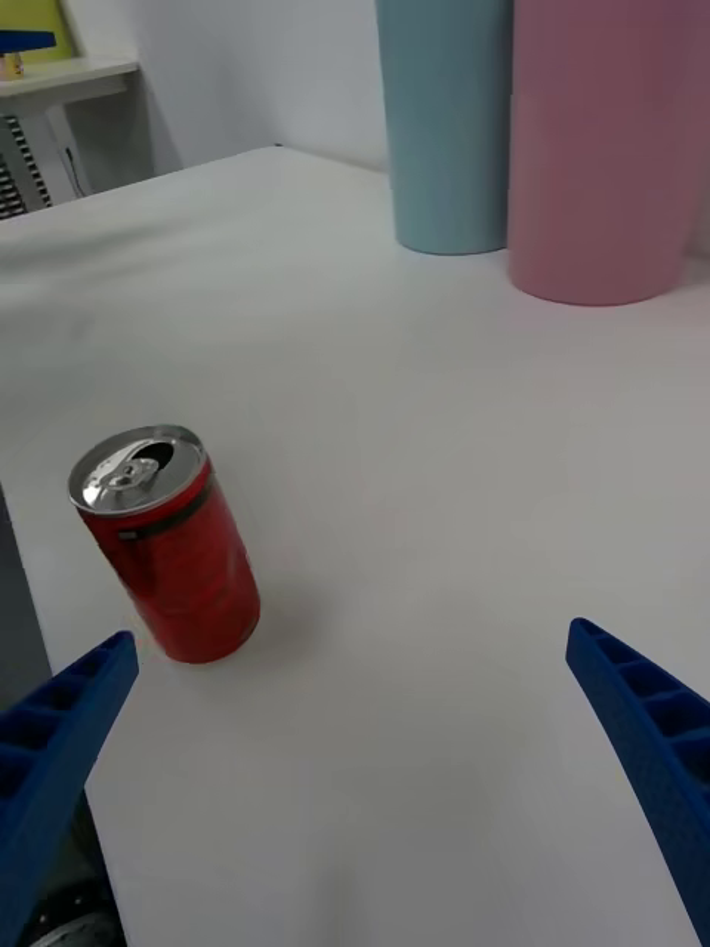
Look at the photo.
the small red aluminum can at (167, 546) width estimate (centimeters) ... 5.1
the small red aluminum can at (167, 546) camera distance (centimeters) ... 21.5
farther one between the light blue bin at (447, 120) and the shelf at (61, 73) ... shelf
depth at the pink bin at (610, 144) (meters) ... 0.402
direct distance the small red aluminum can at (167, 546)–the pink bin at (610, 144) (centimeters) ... 40.6
